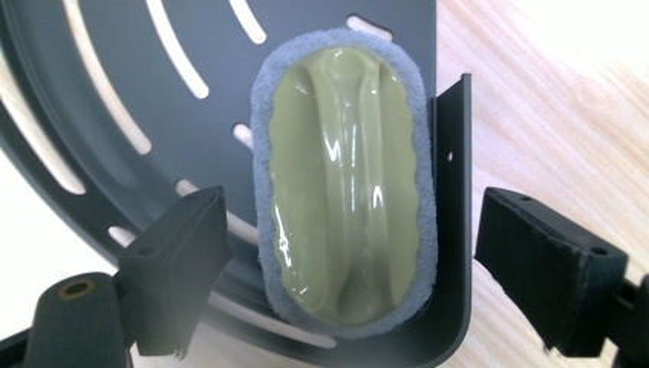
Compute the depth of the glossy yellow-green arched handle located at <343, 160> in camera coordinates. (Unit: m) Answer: 0.124 m.
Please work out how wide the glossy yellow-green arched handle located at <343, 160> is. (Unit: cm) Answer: 5.9 cm.
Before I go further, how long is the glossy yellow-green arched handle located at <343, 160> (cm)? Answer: 10.7 cm.
